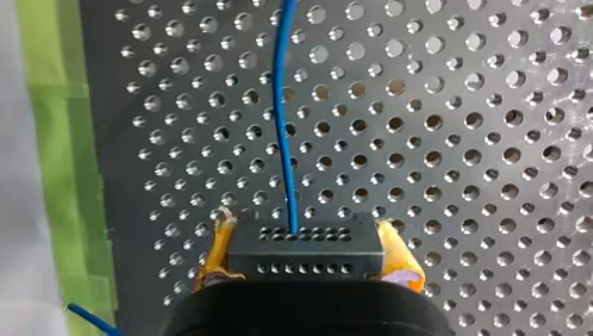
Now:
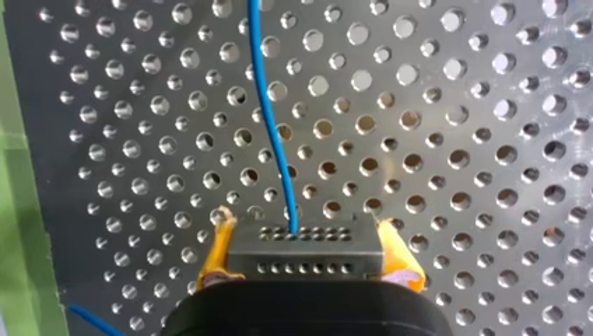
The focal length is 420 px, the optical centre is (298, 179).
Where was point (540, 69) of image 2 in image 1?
[548, 44]
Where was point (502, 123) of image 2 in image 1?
[514, 95]
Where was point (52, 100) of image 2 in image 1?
[105, 75]
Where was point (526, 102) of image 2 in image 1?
[535, 76]
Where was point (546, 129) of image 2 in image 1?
[552, 100]
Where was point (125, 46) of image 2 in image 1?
[174, 26]
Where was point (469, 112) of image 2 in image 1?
[485, 85]
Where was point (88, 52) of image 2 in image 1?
[139, 33]
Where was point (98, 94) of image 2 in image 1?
[148, 69]
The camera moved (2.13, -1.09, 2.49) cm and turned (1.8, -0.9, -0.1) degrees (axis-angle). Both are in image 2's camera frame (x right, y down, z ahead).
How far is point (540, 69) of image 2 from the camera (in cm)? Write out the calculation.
Match in image 1: (548, 44)
Lens distortion: small
With the camera's turn undone = (548, 44) rotated by (-1.8, 0.9, 0.1) degrees = (555, 58)
Parallax in x = 555 - 540 = 15 px
Pixels from centre = 555 - 298 = 257 px
Depth = (focal length · move right - pixels from centre · move ahead) / parallax = (420 · 2.13 - 257 · 2.49) / 15 = (894.6 - 639.93) / 15 = 254.67 / 15 = 17.0 cm
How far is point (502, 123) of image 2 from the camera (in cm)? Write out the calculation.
Match in image 1: (514, 95)
Lens distortion: small
With the camera's turn undone = (514, 95) rotated by (-1.8, 0.9, 0.1) degrees = (521, 108)
Parallax in x = 521 - 502 = 19 px
Pixels from centre = 521 - 298 = 223 px
Depth = (focal length · move right - pixels from centre · move ahead) / parallax = (420 · 2.13 - 223 · 2.49) / 19 = (894.6 - 555.27) / 19 = 339.33 / 19 = 17.9 cm
